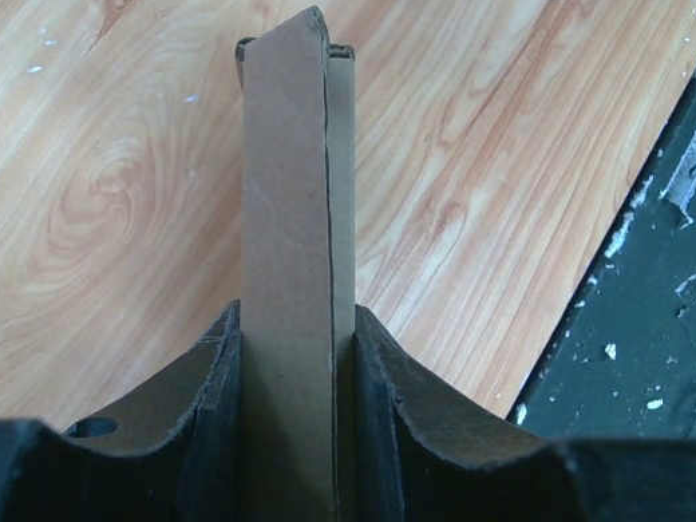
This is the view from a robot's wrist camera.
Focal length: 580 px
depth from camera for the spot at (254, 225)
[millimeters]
Looks like 117 mm.
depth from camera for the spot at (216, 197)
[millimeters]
Looks like 202 mm.
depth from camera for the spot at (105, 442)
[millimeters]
Looks like 65 mm.
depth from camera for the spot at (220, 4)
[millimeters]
Looks like 207 mm.
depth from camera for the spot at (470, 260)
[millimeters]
Looks like 221 mm.
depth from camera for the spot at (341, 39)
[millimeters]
Looks like 216 mm.
